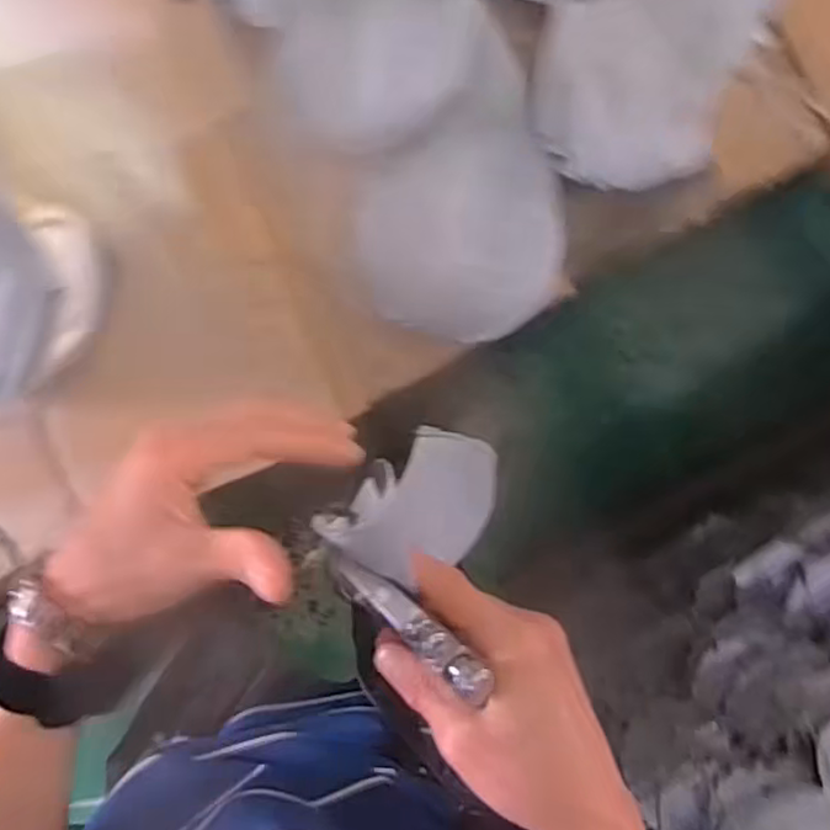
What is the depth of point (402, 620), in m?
0.350
